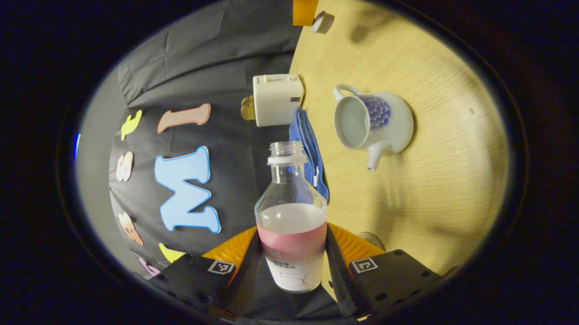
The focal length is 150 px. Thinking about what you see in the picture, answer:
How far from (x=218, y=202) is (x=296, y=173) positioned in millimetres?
507

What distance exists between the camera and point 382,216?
0.19 meters

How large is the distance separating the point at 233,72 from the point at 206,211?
0.81 meters

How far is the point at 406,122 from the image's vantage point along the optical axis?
0.388 feet

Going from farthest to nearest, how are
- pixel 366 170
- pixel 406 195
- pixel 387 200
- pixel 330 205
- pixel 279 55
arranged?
pixel 279 55 > pixel 330 205 > pixel 366 170 > pixel 387 200 > pixel 406 195

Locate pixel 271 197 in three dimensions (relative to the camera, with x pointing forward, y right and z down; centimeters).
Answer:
(10.9, -1.5, 2.8)

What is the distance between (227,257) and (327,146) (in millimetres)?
356

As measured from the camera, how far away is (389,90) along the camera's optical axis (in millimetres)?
146

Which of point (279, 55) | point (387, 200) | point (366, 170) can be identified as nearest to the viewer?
point (387, 200)

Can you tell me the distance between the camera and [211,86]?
64.3 cm

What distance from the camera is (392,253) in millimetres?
61

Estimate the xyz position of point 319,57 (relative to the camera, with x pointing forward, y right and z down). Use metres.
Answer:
(0.296, 0.081, -0.350)

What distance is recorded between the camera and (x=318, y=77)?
341 mm

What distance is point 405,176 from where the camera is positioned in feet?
0.49

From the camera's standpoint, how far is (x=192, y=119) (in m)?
0.57

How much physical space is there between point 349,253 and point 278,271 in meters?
0.07

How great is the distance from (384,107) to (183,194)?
0.69 m

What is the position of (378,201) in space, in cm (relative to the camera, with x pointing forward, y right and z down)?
(20.8, 15.0, 7.1)

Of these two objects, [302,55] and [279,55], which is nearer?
[302,55]

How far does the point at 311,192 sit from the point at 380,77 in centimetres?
21.9

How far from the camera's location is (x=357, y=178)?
268mm

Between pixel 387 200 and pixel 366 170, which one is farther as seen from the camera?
pixel 366 170

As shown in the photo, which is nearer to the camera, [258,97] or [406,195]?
[406,195]
